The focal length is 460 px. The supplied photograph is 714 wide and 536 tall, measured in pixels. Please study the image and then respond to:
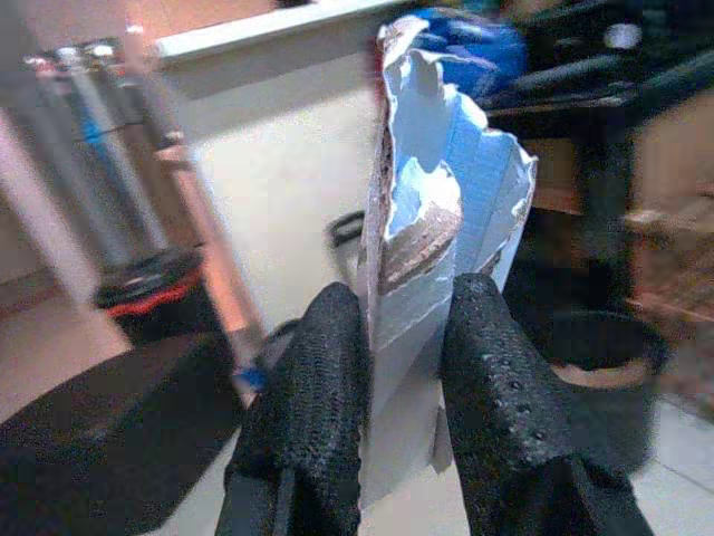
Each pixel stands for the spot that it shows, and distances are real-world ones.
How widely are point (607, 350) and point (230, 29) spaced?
38.82 inches

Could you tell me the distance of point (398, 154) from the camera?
0.255 feet

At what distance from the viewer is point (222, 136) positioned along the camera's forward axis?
3.683ft

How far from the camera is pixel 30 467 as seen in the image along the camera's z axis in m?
0.88

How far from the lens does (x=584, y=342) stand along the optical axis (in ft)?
3.05

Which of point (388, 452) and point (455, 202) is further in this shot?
point (388, 452)

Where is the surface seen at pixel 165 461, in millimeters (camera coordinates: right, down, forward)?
(-438, 435, 996)

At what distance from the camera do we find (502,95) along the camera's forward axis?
100.4cm

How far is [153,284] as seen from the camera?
1.28m

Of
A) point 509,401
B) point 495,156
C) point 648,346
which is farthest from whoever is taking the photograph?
point 648,346

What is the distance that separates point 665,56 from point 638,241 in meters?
0.40

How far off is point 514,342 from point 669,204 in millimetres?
975

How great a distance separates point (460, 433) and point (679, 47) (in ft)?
3.95

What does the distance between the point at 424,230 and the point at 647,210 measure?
3.120 feet

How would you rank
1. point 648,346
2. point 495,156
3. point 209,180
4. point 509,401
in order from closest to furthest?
point 509,401 < point 495,156 < point 648,346 < point 209,180

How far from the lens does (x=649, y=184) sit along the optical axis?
0.89 m

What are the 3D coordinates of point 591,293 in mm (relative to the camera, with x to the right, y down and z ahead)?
(480, 57, 944)

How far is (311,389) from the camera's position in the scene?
0.209ft

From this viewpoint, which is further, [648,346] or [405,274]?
[648,346]

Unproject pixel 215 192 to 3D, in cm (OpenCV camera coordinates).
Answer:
(-36.9, -18.4, 113.5)

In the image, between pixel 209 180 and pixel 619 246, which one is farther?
pixel 209 180

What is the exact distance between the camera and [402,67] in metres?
0.08

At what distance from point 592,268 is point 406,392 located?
96.0 centimetres
